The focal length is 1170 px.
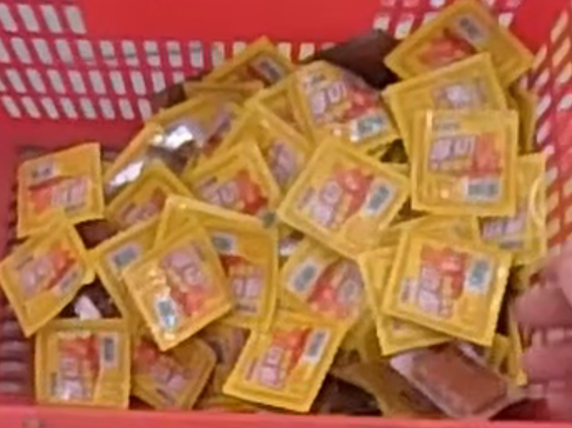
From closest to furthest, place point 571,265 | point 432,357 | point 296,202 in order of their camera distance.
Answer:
1. point 571,265
2. point 432,357
3. point 296,202

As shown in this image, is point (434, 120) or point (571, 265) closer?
point (571, 265)

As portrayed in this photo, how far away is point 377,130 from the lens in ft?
2.580

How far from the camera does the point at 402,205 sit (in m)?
0.772

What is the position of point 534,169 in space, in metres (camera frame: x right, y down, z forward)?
(0.160, -0.029, 0.760)

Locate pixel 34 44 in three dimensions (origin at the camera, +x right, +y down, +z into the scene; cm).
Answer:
(-17.7, -11.9, 81.6)

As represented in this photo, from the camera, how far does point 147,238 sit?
820 millimetres

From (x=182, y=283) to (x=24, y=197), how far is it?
0.533ft

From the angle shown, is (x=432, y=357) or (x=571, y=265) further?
(x=432, y=357)

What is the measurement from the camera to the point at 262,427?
0.585 meters

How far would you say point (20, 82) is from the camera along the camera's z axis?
861 mm

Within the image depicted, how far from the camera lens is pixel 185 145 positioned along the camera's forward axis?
852 mm

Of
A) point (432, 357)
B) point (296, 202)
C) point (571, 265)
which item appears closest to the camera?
point (571, 265)

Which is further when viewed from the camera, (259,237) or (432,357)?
(259,237)

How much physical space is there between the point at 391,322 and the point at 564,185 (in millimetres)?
136

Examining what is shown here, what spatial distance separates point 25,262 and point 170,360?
0.433ft

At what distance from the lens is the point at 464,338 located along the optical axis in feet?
2.387

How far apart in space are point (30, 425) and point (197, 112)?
1.087 feet

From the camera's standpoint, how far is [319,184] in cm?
78.9

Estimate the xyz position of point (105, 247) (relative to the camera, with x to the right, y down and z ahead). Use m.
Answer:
(-0.129, 0.024, 0.829)

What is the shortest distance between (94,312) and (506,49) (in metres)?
0.342

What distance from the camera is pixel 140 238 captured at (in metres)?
0.822

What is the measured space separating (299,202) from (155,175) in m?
0.108
